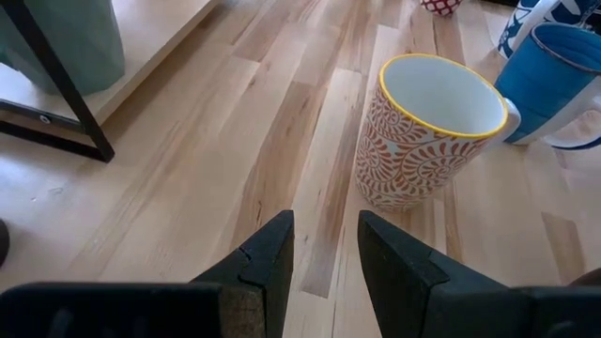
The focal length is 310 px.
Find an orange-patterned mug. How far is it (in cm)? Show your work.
Position in the image: (441, 114)
Edges: (356, 168), (479, 75)
Size in pixels = sqrt((479 - 356)**2 + (168 - 75)**2) = 154 px
Real size ~ 11.3 cm
Distance = focal length * real size / size in pixels = 310 * 11.3 / 154 = 22.7 cm
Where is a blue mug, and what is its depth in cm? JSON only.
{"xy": [549, 80], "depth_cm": 26.8}
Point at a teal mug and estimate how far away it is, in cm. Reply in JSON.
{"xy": [76, 22], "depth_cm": 20.1}
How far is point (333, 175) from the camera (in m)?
0.28
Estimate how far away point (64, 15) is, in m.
0.19
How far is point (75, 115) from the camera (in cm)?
22.5
